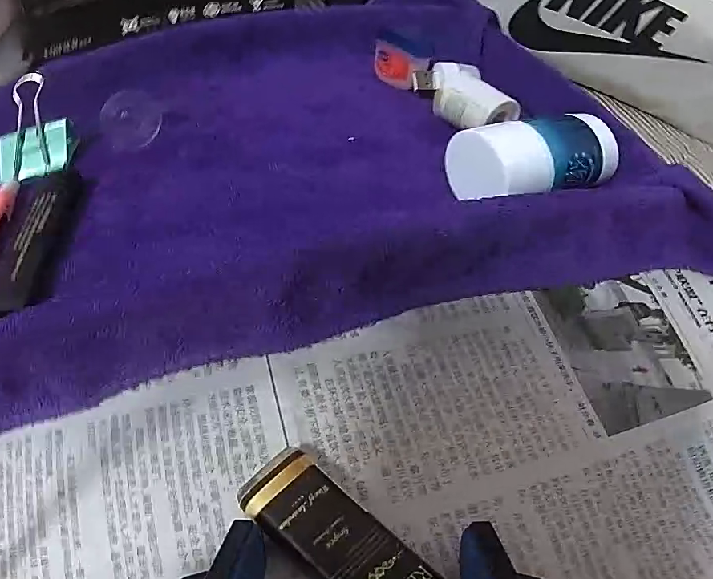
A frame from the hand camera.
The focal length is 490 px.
Prompt: For my depth test, please say which of the newspaper at (571, 493) and the white-and-blue bottle at (531, 156) is the farther object. Use a full sentence.
Response: Ranking the newspaper at (571, 493) and the white-and-blue bottle at (531, 156) by depth, the farther comes out as the white-and-blue bottle.

Prompt: The purple towel at (250, 212) — depth? Report lengths in m. Use a full sentence.
Response: From the viewpoint of this photo, the purple towel at (250, 212) is 0.187m away.

Prompt: How far from the camera would you say the small white adapter at (471, 100) is? Report lengths in m. Use a full sentence.
Response: Relative to the camera, the small white adapter at (471, 100) sits at a depth of 0.217m.

